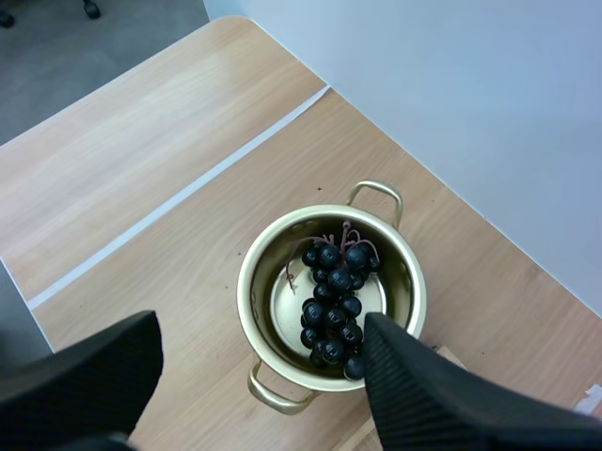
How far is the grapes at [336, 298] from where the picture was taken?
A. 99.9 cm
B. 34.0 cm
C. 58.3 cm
B. 34.0 cm
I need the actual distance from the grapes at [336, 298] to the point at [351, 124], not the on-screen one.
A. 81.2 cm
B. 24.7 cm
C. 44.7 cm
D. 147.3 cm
B. 24.7 cm
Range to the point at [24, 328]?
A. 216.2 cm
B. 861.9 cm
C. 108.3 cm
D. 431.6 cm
C. 108.3 cm
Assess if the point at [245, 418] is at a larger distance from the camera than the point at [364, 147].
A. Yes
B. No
B. No
